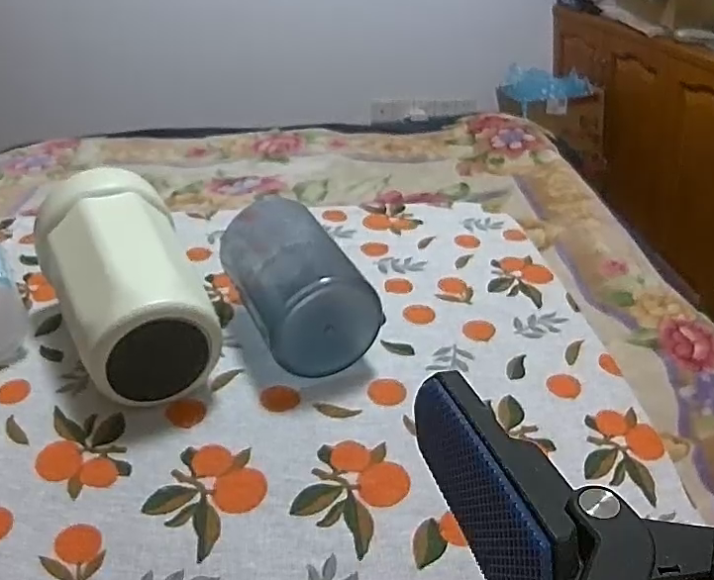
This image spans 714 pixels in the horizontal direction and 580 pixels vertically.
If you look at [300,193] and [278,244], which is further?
[300,193]

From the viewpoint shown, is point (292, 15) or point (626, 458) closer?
point (626, 458)

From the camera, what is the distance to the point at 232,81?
2.129 meters

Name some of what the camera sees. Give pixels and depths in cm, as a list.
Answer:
- orange-print cloth (166, 547): 23.1 cm

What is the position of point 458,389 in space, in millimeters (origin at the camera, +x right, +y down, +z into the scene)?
(20, 19, 114)

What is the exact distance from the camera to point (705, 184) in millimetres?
1423

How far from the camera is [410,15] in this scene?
2.100 metres

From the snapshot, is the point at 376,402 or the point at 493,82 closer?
the point at 376,402

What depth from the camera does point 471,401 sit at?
0.362ft

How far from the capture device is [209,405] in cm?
30.8

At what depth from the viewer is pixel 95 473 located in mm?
259

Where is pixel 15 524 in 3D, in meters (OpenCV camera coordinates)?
(-0.142, 0.110, 0.225)

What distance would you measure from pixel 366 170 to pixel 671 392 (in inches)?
31.59

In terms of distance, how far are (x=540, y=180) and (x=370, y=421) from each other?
1003 mm

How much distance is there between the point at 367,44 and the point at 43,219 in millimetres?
2020

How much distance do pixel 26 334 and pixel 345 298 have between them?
20.3 centimetres

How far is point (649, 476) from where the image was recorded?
0.268 meters

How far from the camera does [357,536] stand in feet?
0.803
